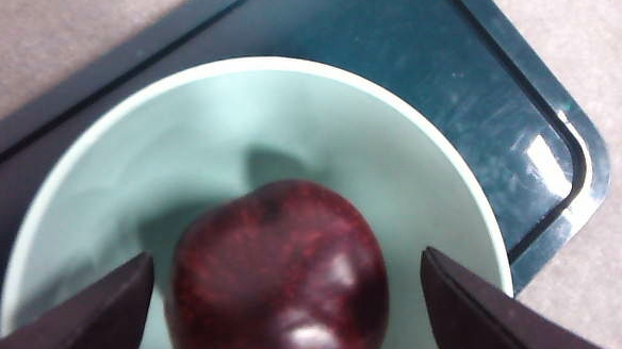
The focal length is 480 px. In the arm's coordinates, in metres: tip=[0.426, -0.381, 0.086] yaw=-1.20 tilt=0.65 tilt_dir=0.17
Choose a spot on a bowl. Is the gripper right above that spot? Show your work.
Bowl: at (218, 130)
Spot straight below the gripper: (292, 263)
Offset right in the image ≈ -0.020 m
Offset up in the image ≈ 0.041 m
Image right, in the arm's axes = (cos(yaw), sin(yaw)) = (cos(-1.20), sin(-1.20)) = (0.362, -0.932)
Image up, in the arm's axes = (-sin(yaw), cos(yaw)) = (0.932, 0.362)
Move = offset right · image right + offset up · image up = -0.020 · (0.362, -0.932) + 0.041 · (0.932, 0.362) = (0.031, 0.033) m
Goal = tip + move = (0.426, -0.381) + (0.031, 0.033) = (0.457, -0.348) m
Length of the move = √(0.031² + 0.033²) = 0.045 m
Lined up (within 0.02 m)? 0.045 ≥ 0.02, so no
